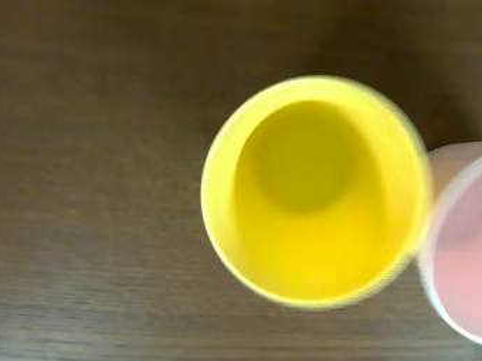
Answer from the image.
Input: Based on the image, is the yellow bowl at (316, 183) more than 4 inches across?
(a) Yes (b) No
Output: b
Input: To be horizontally centred in the wrist-camera photo, does the yellow bowl at (316, 183) need to move right or left?
(a) right (b) left
Output: b
